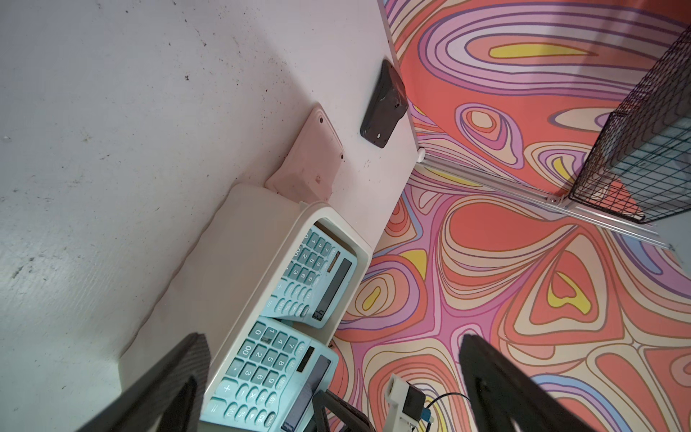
What distance is pixel x=581, y=247 from the camera at? Reply in plain English.
Answer: That's 26.6 inches.
Can you tell how far pixel x=540, y=192 is from the camera? Reply in plain English.
Answer: It's roughly 28.9 inches from the lens.
Distance from camera to pixel x=455, y=24: does it exceed 30 inches? Reply YES or NO.
Answer: NO
ok so pixel x=103, y=262 and pixel x=308, y=366, which one is further away from the camera in this shot
Reply in plain English.
Answer: pixel x=308, y=366
Say the depth of pixel x=153, y=215. Reply in plain English.
Answer: Its depth is about 9.8 inches.
